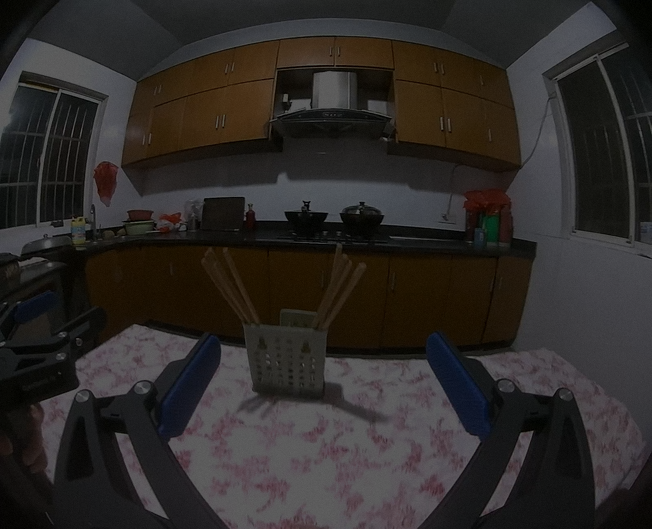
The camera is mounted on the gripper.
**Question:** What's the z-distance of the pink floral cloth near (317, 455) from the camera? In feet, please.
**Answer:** 0.9 feet

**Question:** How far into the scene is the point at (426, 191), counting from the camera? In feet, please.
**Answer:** 6.4 feet

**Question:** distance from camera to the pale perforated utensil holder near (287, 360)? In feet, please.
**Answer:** 1.2 feet

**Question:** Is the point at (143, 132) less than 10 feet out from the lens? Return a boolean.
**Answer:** True

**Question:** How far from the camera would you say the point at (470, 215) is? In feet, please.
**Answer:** 6.0 feet

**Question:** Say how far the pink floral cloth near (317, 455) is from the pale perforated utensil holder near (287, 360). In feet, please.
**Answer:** 0.5 feet

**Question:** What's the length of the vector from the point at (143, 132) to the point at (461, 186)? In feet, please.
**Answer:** 9.8 feet

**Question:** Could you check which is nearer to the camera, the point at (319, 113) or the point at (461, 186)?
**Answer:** The point at (319, 113)

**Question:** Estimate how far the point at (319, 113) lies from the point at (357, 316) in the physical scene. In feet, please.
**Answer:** 4.6 feet

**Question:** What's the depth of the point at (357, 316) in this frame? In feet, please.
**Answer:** 5.2 feet

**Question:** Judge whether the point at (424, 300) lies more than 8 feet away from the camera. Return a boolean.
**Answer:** False

